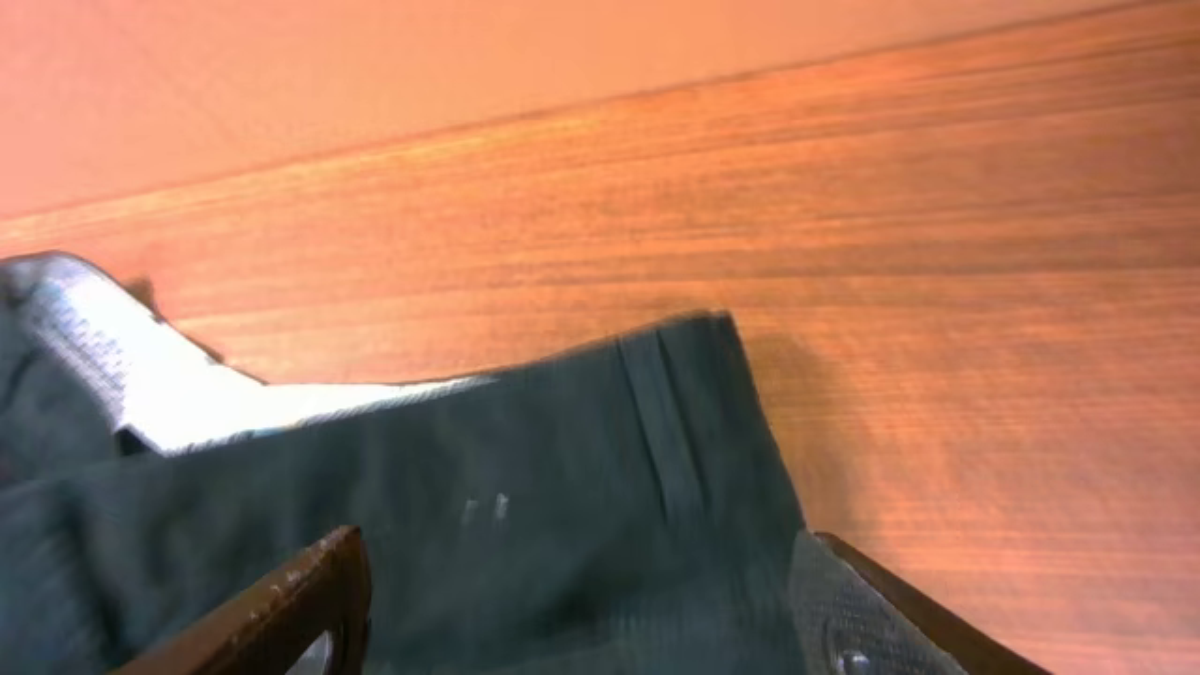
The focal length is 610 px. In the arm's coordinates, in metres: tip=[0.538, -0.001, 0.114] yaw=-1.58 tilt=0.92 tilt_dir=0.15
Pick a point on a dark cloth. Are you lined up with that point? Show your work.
Dark cloth: at (569, 499)
Going straight down, the gripper lands at: (669, 606)
Offset right in the picture: about -0.034 m
Offset up in the picture: about 0.036 m
Picture right, in the arm's axes = (cos(yaw), sin(yaw)) = (cos(-1.58), sin(-1.58)) = (-0.009, -1.000)
Picture up, in the arm's axes = (-sin(yaw), cos(yaw)) = (1.000, -0.009)
Move = offset right * picture right + offset up * picture up = -0.034 * (-0.009, -1.000) + 0.036 * (1.000, -0.009) = (0.036, 0.034) m
Target = tip + move = (0.538, -0.001) + (0.036, 0.034) = (0.574, 0.033) m
Distance to move = sqrt(0.036^2 + 0.034^2) = 0.050 m
Lined up (within 0.02 m)? 0.050 >= 0.02, so no
